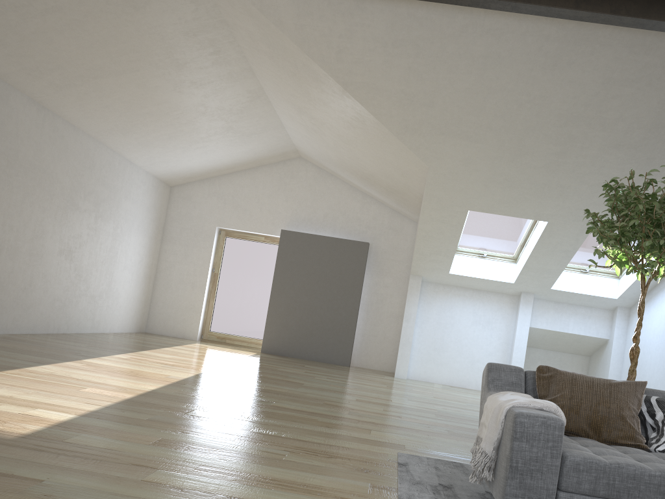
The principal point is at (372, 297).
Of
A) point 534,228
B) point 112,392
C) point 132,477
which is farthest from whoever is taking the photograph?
point 534,228

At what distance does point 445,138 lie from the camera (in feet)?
21.1

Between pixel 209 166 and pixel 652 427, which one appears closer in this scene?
pixel 652 427

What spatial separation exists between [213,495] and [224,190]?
915 cm

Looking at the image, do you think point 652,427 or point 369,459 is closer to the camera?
point 652,427

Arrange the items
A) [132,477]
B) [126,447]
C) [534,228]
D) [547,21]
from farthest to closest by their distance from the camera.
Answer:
[534,228], [547,21], [126,447], [132,477]

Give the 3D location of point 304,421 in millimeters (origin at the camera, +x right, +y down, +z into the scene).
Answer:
(-509, 925, 4302)

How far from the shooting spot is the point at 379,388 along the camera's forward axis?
7.38 metres

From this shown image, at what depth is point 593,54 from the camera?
5123mm

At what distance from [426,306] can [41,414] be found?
704 cm

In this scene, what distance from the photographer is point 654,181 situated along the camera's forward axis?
3.49m

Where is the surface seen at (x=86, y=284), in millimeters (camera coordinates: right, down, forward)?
(-4202, -182, 8457)

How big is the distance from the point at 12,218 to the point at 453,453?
19.1 ft

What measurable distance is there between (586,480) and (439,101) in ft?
15.1

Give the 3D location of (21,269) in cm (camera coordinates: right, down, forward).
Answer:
(-425, -34, 699)

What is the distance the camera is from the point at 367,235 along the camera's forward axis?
1064 centimetres

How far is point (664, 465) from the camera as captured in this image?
232cm

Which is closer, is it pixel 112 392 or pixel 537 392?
pixel 537 392

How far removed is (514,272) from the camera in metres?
9.26

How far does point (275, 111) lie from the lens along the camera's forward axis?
852 centimetres

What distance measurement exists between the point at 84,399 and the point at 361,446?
1874 millimetres

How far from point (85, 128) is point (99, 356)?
3408mm

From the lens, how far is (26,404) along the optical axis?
135 inches
